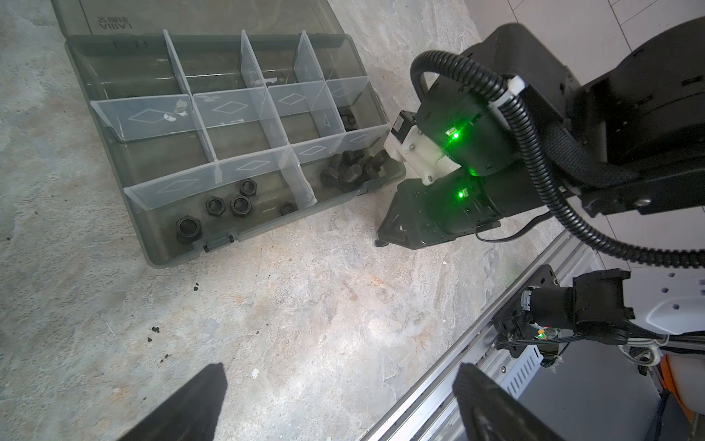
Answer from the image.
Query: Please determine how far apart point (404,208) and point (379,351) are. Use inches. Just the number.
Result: 6.9
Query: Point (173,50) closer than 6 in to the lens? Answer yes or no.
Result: no
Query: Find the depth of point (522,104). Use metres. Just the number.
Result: 0.139
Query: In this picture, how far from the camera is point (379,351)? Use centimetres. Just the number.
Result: 31.7
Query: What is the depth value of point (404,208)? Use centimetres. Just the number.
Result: 27.0
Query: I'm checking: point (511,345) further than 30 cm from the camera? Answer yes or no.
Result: yes
